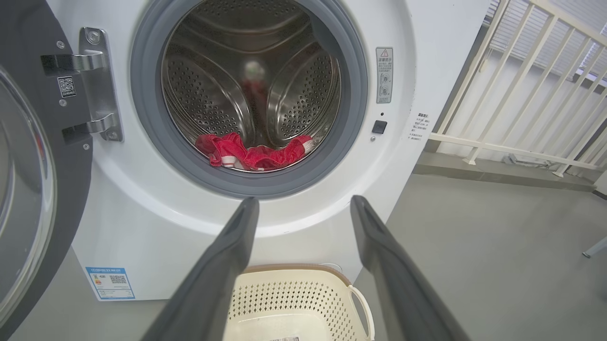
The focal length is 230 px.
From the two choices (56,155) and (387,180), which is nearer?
(56,155)

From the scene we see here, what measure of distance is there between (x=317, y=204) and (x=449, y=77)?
1.054 ft

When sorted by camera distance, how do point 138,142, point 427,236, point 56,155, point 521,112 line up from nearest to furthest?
1. point 56,155
2. point 138,142
3. point 427,236
4. point 521,112

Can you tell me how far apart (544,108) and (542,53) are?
39.7 cm

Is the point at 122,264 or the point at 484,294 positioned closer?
the point at 122,264

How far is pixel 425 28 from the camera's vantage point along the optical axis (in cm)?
31.6

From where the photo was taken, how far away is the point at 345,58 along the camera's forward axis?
0.335 metres

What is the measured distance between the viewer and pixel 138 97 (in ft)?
1.019

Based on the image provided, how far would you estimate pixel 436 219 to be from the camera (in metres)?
1.119

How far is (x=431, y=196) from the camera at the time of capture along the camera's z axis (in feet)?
4.303

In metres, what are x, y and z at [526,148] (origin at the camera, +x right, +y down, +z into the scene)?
(1.632, -0.253, 1.615)

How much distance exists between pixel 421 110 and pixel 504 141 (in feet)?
5.514

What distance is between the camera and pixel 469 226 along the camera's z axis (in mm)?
1120

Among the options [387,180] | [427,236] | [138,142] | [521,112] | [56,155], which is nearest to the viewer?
[56,155]

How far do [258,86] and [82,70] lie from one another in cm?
46.1

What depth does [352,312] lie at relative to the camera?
48.7 centimetres

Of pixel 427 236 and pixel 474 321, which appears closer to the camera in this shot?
pixel 474 321

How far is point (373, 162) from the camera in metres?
0.445

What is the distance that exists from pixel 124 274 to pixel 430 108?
665mm

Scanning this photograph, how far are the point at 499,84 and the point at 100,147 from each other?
74.38 inches

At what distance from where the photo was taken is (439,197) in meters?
1.322

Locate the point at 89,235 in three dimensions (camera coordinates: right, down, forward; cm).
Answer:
(-37.6, 9.3, 39.2)

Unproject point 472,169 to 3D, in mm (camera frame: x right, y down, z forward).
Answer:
(1147, -86, 1533)
